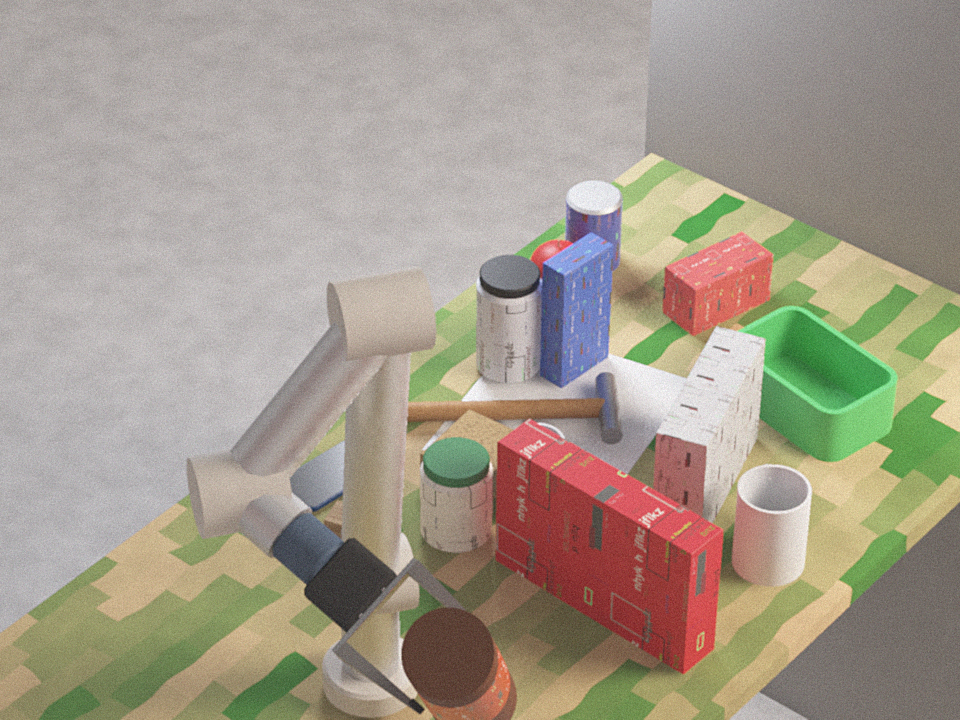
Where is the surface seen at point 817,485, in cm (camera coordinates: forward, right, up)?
(374.8, 41.2, -15.3)

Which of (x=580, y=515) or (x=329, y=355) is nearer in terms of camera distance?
(x=329, y=355)

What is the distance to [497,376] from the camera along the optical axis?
3884mm

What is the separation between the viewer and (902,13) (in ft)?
12.698

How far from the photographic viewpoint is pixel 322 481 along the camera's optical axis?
3.736 metres

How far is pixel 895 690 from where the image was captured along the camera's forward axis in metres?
4.524

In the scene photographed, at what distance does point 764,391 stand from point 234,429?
1599mm

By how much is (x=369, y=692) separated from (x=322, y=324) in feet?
6.798

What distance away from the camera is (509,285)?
3.807 m

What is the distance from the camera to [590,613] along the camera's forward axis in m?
3.558

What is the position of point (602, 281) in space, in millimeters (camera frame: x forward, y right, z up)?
(3845, 153, 98)

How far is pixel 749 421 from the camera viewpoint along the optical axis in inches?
147.57

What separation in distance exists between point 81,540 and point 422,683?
2215 millimetres

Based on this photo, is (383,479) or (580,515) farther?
(580,515)

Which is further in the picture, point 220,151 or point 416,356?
point 220,151

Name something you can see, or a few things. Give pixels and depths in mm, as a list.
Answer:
- box (576,310): 3831 mm
- can (595,214): 4001 mm

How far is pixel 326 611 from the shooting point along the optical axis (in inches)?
119.49

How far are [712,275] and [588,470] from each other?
55.1cm
